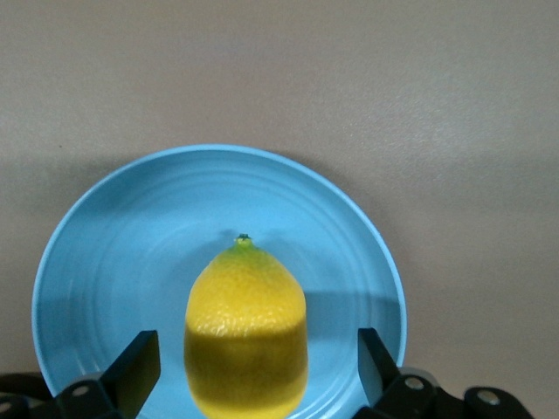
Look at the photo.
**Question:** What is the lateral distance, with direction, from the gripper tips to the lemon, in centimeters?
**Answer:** 0.4 centimetres to the left

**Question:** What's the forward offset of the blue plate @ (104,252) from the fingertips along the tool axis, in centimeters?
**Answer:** 2.1 centimetres

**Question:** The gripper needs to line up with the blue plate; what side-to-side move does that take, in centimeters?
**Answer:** 8.4 centimetres to the left

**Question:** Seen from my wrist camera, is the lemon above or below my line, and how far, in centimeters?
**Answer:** 1.5 centimetres up

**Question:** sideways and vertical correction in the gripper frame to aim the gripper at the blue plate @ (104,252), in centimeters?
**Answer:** 8.4 centimetres to the left; 3.5 centimetres up

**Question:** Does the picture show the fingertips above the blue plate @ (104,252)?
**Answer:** no

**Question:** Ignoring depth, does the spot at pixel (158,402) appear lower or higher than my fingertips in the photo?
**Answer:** lower

